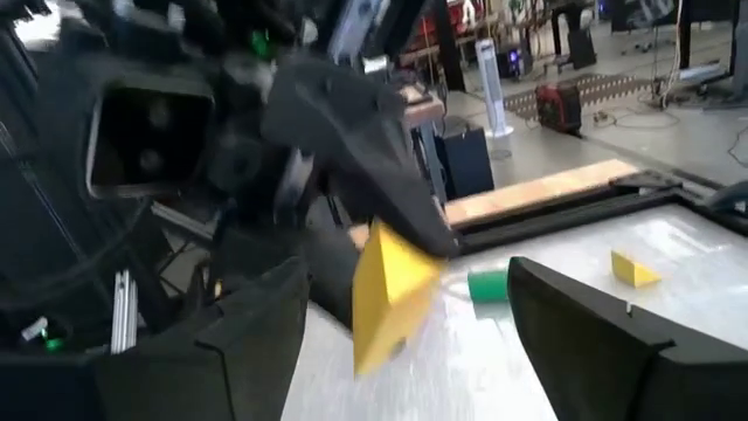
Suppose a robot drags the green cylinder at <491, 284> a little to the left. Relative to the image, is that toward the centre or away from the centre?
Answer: toward the centre
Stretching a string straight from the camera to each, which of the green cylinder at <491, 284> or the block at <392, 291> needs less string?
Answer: the block
